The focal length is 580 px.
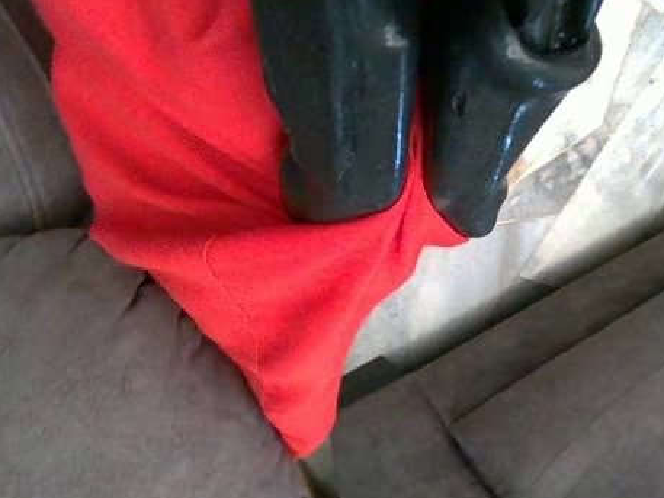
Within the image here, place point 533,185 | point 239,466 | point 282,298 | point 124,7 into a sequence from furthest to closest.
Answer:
point 533,185
point 239,466
point 282,298
point 124,7

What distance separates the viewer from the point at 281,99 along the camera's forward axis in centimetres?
6.4

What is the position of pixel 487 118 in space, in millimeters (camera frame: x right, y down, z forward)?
(17, -15, 64)

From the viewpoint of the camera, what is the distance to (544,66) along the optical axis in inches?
2.26

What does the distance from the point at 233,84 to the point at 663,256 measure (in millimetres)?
1145

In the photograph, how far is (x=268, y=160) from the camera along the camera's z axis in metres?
0.09

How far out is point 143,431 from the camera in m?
0.25

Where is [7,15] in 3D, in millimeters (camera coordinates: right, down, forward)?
(-163, -118, 305)

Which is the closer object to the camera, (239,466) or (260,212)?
(260,212)

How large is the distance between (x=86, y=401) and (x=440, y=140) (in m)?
0.22

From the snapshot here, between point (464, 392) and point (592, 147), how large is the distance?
0.49m

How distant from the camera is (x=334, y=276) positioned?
9.9cm

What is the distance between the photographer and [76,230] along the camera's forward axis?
0.29 metres

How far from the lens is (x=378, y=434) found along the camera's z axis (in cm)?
93.2

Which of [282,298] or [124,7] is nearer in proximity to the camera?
[124,7]

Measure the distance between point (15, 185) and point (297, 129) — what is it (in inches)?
10.75

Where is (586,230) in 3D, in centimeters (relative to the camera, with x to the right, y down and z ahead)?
(51.3, -3.7, 112.8)

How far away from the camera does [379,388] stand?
101.4 cm

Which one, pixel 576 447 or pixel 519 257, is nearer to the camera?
pixel 576 447

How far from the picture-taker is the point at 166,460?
10.02 inches

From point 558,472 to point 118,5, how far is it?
87.6cm

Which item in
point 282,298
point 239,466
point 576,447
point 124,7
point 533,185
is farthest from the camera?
point 533,185

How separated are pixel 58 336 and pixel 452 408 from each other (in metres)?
0.79
